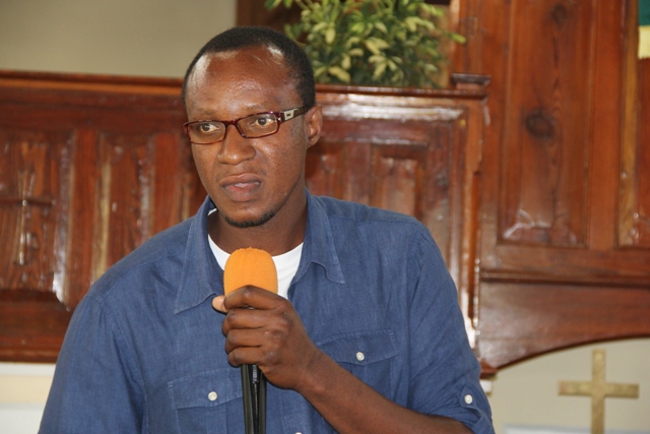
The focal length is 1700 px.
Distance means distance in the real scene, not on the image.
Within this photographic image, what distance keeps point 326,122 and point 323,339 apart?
2409mm

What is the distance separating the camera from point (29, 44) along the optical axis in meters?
10.1

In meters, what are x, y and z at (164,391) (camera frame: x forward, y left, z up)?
(3.40, 0.32, -0.35)

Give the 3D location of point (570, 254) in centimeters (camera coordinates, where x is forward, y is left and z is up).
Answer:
(686, -99, -15)

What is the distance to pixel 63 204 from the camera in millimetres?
5754

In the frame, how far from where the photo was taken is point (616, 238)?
6.90 metres

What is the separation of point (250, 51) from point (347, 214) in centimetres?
58

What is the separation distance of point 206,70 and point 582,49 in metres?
3.79

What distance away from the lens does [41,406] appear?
5703mm

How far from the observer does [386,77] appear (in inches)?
252

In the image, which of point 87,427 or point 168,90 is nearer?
point 87,427

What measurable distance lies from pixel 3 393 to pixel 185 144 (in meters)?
1.06

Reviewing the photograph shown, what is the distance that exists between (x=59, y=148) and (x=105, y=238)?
13.5 inches

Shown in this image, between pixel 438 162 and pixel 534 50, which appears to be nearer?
pixel 438 162

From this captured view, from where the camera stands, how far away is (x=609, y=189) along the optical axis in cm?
689

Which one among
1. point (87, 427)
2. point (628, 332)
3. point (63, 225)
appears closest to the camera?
point (87, 427)

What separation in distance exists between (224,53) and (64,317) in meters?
2.43

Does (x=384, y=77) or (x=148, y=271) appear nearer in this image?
(x=148, y=271)

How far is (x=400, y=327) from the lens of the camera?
359 centimetres

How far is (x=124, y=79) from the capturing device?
5809mm

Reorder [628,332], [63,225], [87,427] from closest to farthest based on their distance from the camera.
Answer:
[87,427], [63,225], [628,332]

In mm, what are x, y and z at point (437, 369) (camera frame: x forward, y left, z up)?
(3508, -231, -314)

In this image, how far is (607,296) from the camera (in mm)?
6875
